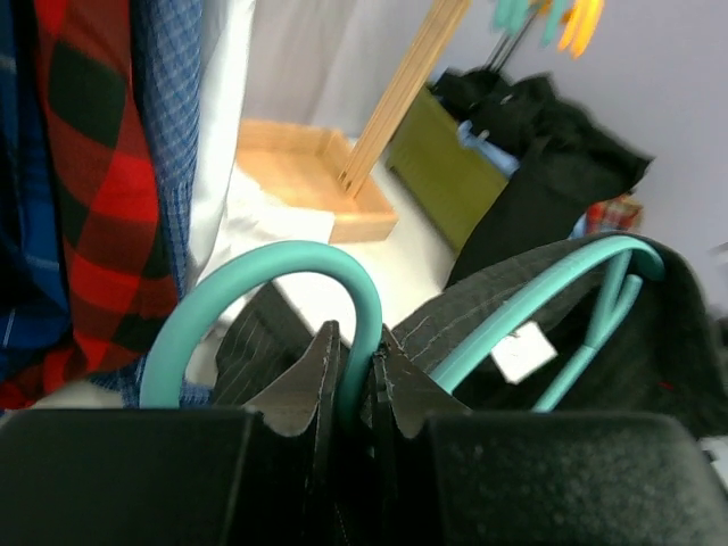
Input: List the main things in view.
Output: Hangers, hanging clothes, wooden rack, green box, dark garments
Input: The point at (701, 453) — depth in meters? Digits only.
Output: 0.032
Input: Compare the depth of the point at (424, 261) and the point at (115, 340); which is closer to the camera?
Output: point at (115, 340)
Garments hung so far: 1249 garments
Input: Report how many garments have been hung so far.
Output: So far, 1249 garments have been hung.
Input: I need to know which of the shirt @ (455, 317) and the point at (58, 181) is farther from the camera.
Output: point at (58, 181)
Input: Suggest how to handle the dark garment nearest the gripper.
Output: Move it slowly so the fabric doesn't slip or snag
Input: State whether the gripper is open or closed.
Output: The gripper is closed around a teal hanger.
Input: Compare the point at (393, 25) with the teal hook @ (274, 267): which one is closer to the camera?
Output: teal hook @ (274, 267)
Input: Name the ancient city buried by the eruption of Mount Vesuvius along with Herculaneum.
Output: Pompeii
